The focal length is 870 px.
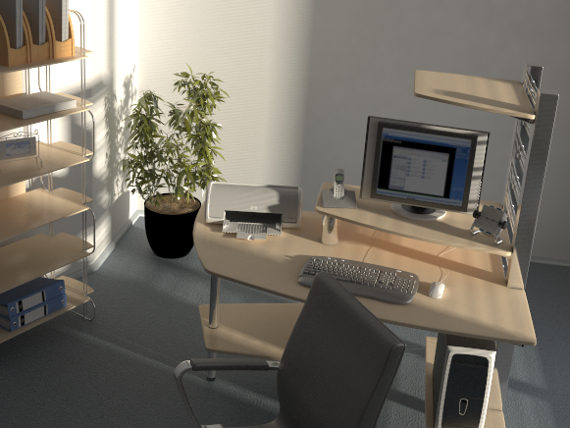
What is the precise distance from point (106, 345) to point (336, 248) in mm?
1310

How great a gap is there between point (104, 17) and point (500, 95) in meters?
2.27

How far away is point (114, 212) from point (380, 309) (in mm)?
2452

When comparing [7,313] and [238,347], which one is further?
[7,313]

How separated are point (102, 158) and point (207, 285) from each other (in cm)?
92

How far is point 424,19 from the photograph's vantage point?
5021 mm

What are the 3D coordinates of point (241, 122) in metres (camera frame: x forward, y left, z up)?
(5.44, 0.27, 0.57)

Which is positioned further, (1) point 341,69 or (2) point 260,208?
(1) point 341,69

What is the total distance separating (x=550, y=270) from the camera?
5.39 meters

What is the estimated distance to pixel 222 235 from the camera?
386 cm

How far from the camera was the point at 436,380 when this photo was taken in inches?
148

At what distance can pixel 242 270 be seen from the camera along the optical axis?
140 inches

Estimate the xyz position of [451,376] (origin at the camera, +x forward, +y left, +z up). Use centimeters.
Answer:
(348, -67, -65)

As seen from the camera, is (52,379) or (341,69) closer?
(52,379)

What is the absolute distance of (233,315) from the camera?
412 cm

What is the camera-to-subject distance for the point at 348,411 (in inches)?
103

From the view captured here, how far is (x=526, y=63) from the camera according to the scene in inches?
145

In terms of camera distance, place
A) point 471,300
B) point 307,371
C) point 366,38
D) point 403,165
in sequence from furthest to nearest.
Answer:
point 366,38
point 403,165
point 471,300
point 307,371

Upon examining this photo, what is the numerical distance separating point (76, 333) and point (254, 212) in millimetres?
1161

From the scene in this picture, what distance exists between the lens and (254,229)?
3.93 metres

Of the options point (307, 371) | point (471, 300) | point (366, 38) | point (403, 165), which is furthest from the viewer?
point (366, 38)

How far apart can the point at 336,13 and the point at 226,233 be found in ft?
6.04

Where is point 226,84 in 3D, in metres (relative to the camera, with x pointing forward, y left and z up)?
(5.36, 0.36, 0.80)
